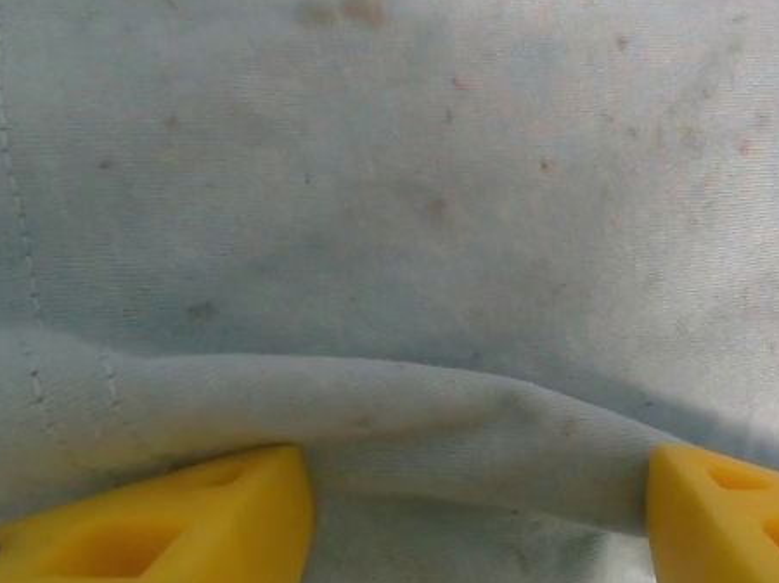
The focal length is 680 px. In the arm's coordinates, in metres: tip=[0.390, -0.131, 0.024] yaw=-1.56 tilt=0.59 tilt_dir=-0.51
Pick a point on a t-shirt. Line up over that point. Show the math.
T-shirt: at (473, 73)
Going straight down, the gripper lands at: (473, 484)
Offset right in the image ~ 0.003 m
Offset up in the image ~ 0.059 m
Image right, in the arm's axes = (cos(yaw), sin(yaw)) = (cos(-1.56), sin(-1.56)) = (0.011, -1.000)
Image up, in the arm's axes = (-sin(yaw), cos(yaw)) = (1.000, 0.011)
Move = offset right * image right + offset up * image up = 0.003 * (0.011, -1.000) + 0.059 * (1.000, 0.011) = (0.059, -0.002) m
Target = tip + move = (0.390, -0.131) + (0.059, -0.002) = (0.449, -0.133) m
Distance to move = sqrt(0.059**2 + (-0.002)**2) = 0.059 m
Lined up before the move (within 0.02 m)? 0.059 >= 0.02, so no
